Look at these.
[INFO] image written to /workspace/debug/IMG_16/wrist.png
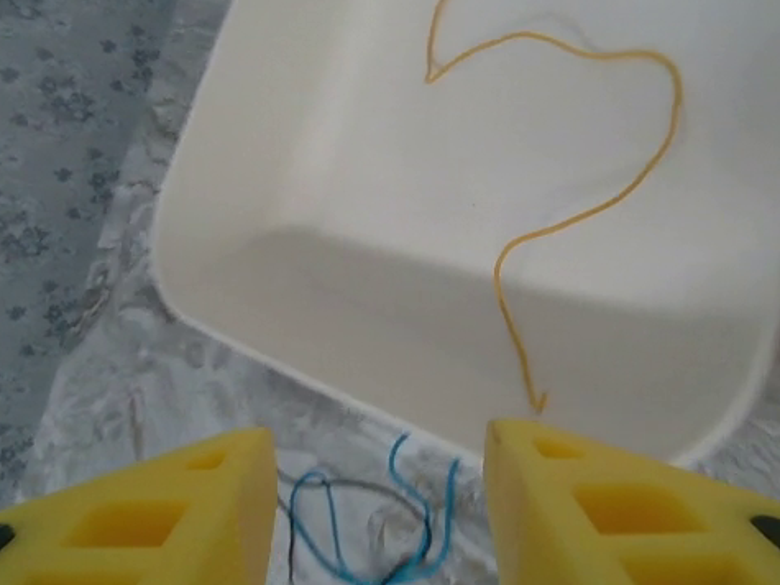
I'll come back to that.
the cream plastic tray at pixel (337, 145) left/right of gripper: left
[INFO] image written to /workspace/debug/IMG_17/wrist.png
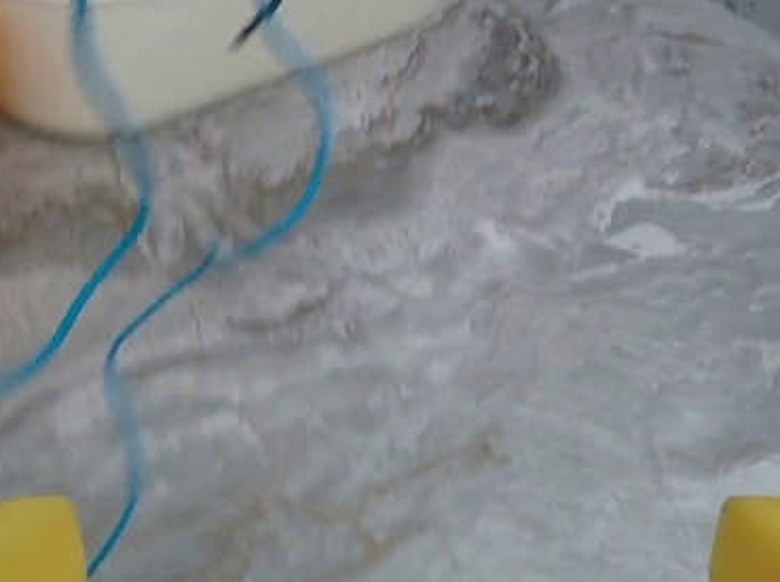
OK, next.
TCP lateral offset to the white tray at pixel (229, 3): left 2.5 inches
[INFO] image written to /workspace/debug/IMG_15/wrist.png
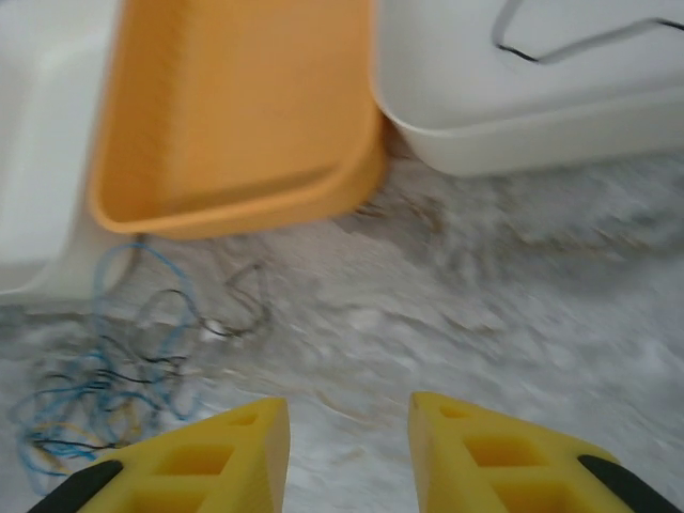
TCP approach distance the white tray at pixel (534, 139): 6.6 inches
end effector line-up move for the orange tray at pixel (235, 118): left 4.0 inches, up 0.9 inches
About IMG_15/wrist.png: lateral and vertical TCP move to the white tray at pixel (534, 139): right 4.2 inches, up 1.3 inches
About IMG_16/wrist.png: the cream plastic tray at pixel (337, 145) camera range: 13.9 inches
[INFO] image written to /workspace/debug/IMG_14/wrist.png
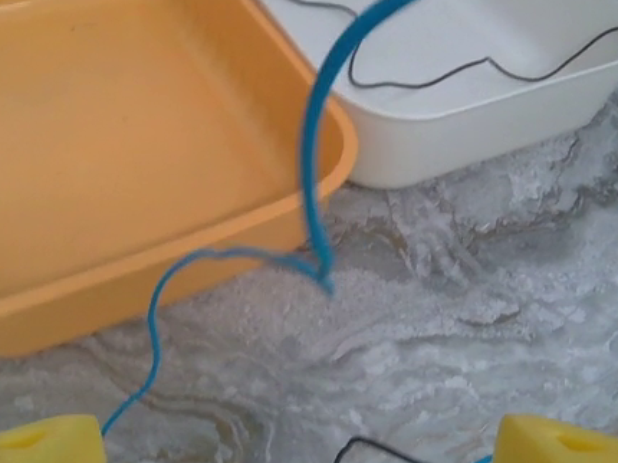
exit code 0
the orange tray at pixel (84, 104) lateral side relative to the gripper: left
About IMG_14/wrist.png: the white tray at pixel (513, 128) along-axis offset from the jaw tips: 11.9 inches
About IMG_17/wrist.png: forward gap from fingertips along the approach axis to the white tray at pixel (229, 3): 10.0 inches
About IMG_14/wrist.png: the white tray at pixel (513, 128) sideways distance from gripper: right 5.7 inches
